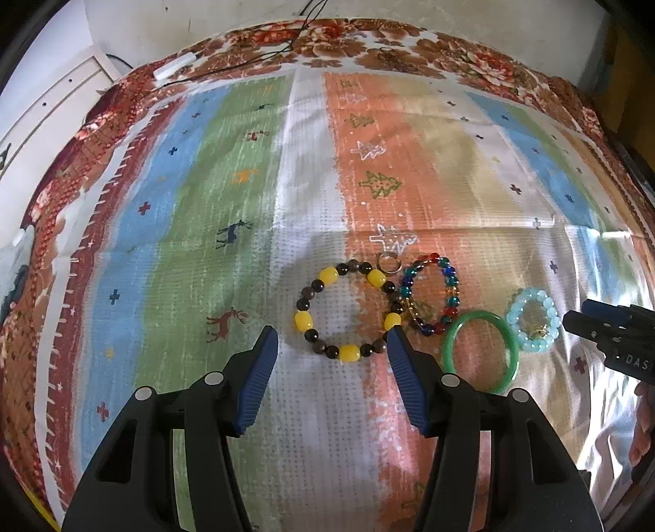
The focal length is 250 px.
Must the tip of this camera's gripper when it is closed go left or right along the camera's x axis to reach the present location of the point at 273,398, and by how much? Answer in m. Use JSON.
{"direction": "left", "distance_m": 0.039}

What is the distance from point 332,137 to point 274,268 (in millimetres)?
192

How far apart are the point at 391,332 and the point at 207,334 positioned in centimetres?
13.6

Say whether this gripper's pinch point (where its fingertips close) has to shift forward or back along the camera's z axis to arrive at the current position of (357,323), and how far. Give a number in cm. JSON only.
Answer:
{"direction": "forward", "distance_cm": 5.0}

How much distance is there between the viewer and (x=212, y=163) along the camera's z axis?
0.862 ft

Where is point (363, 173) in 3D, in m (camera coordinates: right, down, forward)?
(0.034, -0.104, 0.254)

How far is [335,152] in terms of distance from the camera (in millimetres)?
270

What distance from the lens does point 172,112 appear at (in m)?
0.35

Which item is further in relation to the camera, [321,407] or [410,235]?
[410,235]

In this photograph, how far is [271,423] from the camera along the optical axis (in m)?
0.14

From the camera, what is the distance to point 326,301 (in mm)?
187

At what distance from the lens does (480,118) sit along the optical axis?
339 millimetres

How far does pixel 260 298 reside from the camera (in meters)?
0.19

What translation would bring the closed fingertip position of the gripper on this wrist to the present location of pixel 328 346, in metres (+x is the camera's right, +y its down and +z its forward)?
(-0.002, 0.017, 0.037)

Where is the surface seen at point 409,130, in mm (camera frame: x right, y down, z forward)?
(106, -192, 297)

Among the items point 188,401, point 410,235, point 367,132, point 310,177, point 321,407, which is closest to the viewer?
point 188,401

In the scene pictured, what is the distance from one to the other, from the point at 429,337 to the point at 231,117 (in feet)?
1.29

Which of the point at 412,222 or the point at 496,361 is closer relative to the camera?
the point at 496,361

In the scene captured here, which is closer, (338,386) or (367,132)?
(338,386)

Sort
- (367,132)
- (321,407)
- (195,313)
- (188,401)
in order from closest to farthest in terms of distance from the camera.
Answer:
(188,401)
(321,407)
(195,313)
(367,132)

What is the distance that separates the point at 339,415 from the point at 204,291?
0.461 ft

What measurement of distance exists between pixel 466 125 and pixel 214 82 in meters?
0.52

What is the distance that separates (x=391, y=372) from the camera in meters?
0.16

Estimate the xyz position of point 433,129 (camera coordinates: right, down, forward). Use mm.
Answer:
(147, -205, 304)

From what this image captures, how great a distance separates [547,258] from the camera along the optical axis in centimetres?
20.6

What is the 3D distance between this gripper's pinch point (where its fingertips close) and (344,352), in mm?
40

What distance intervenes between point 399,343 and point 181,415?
0.09 meters
